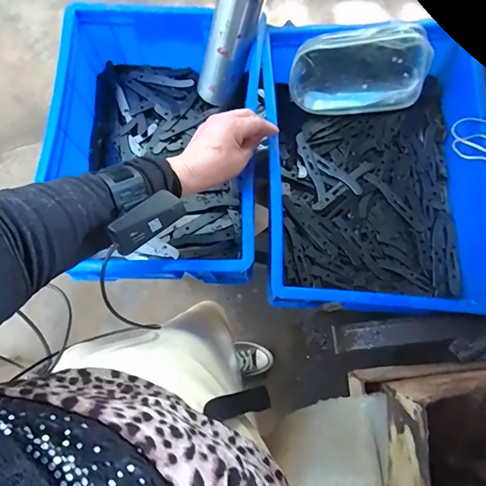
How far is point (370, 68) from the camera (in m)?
0.54
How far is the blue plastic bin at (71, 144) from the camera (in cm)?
55.9
